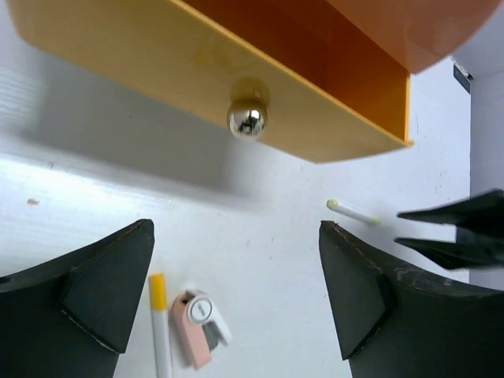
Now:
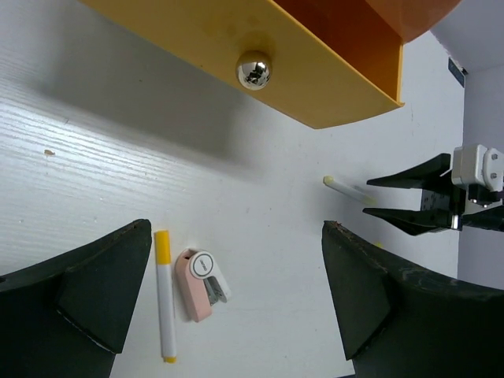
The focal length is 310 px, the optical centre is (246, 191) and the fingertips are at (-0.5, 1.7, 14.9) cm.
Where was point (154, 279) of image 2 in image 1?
[150, 325]
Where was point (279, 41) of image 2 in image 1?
[274, 89]
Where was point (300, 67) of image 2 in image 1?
[298, 113]
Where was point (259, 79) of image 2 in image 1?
[253, 129]
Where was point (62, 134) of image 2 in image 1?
[47, 180]
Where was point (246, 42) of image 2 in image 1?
[239, 90]
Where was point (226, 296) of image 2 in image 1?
[226, 340]
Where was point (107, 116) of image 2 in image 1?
[94, 157]
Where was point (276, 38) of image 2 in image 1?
[270, 87]
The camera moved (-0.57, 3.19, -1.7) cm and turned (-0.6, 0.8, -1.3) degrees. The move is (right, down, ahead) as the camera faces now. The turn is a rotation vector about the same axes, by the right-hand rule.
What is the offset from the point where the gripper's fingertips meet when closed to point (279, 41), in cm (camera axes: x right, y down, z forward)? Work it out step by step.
In image 1: (274, 89)
Lens distortion: small
With the camera's turn undone = (274, 89) rotated by (0.6, -0.8, 1.3) degrees = (272, 86)
Shift in y = 86 - 41 = 45 px
Pixels from centre = 86 - 191 = -105 px
Depth = (focal length * move down - pixels from centre * move ahead) / shift = (310 * 3.19 - (-105) * (-1.7)) / 45 = (988.9 - 178.5) / 45 = 810.4 / 45 = 18.0 cm
Right of the camera = (x - centre x) * depth / focal length = (279 - 246) * 18.0 / 310 = 1.9 cm
Down from the camera = (y - centre y) * depth / focal length = (41 - 191) * 18.0 / 310 = -8.7 cm
Offset = (right, down, depth) - fingertips = (1.9, -8.7, 18.0) - (-0.5, 1.7, 14.9) = (2.4, -10.4, 3.1) cm
Between the fingers? no
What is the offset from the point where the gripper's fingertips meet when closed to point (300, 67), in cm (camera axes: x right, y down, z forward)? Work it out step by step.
In image 1: (298, 113)
Lens distortion: small
With the camera's turn undone = (298, 113) rotated by (0.6, -0.8, 1.3) degrees = (295, 111)
Shift in y = 111 - 67 = 44 px
Pixels from centre = 111 - 191 = -80 px
Depth = (focal length * move down - pixels from centre * move ahead) / shift = (310 * 3.19 - (-80) * (-1.7)) / 44 = (988.9 - 136) / 44 = 852.9 / 44 = 19.4 cm
Right of the camera = (x - centre x) * depth / focal length = (300 - 246) * 19.4 / 310 = 3.4 cm
Down from the camera = (y - centre y) * depth / focal length = (67 - 191) * 19.4 / 310 = -7.8 cm
Offset = (right, down, depth) - fingertips = (3.4, -7.8, 19.4) - (-0.5, 1.7, 14.9) = (3.9, -9.5, 4.5) cm
Between the fingers? no
